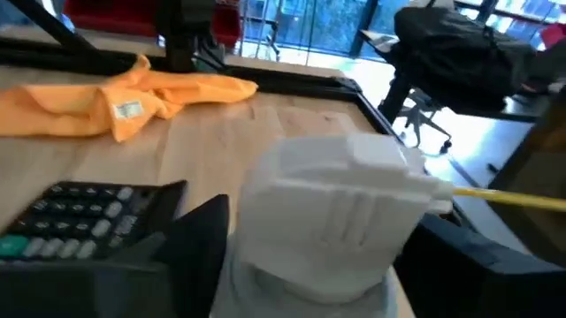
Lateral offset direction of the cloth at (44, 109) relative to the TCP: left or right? Left
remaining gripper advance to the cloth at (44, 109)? Approximately 27.7 centimetres
